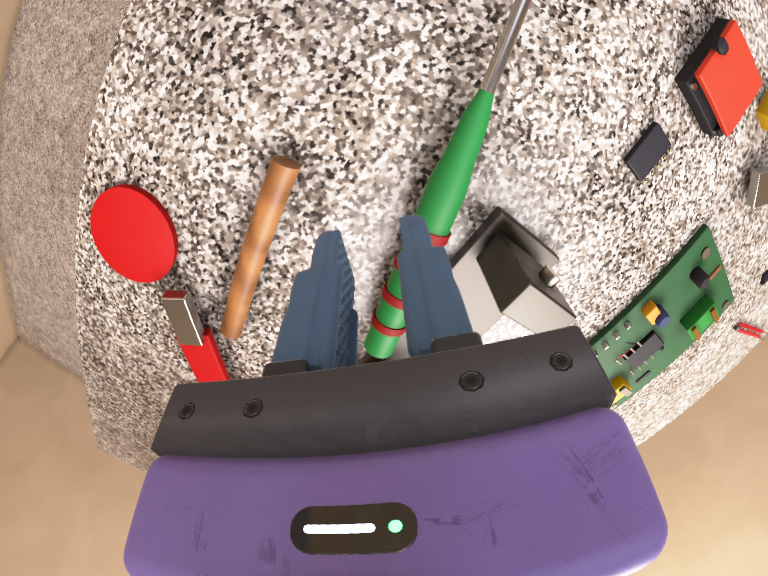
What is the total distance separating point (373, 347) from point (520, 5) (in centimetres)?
28.4

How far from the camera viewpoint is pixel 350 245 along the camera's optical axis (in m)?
0.282

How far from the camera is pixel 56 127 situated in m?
0.742

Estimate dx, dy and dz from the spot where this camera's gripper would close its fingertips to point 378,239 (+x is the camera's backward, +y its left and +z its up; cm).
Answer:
(-12.7, 0.1, 2.3)

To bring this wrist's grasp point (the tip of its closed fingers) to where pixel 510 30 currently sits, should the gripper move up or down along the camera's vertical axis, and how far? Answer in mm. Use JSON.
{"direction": "up", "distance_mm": 139}

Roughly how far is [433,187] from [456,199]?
0.056 feet

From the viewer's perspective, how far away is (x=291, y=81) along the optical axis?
20.3 cm

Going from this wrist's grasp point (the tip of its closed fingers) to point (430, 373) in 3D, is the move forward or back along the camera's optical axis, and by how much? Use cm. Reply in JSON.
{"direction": "back", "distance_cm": 8.9}

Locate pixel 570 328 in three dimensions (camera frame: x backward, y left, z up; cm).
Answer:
(-6.5, -3.8, -0.8)

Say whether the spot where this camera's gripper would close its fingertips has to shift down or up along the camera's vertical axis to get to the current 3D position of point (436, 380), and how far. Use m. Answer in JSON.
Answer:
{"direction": "down", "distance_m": 0.034}

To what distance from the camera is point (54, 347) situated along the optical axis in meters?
1.383

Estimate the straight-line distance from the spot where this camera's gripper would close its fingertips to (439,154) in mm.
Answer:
126

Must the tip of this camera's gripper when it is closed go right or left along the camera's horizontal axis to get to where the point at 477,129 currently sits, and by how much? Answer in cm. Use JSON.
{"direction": "right", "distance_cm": 6.2}

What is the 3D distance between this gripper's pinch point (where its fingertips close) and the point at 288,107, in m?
0.140

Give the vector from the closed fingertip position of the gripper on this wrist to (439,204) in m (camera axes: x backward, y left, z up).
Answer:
(-0.070, -0.040, 0.038)

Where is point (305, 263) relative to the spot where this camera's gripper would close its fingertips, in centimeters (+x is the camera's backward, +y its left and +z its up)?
(-13.8, 6.3, 0.4)

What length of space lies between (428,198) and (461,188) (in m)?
0.023

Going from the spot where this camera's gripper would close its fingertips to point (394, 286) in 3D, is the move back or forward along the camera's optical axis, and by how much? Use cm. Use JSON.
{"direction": "forward", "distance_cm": 11.3}

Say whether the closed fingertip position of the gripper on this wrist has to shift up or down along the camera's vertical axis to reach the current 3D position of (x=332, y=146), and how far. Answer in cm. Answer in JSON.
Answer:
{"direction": "up", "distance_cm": 8.4}

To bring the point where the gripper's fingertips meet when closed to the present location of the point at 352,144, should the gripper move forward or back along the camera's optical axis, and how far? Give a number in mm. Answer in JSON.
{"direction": "forward", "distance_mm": 80}
